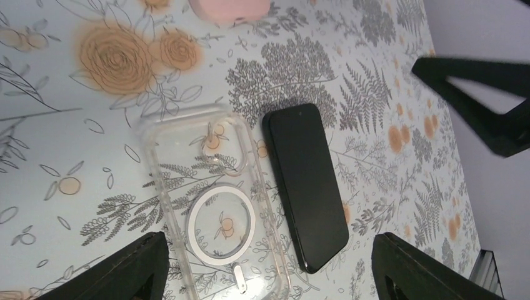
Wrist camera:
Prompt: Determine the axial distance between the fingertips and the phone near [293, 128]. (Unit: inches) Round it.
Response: 6

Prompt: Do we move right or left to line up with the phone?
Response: right

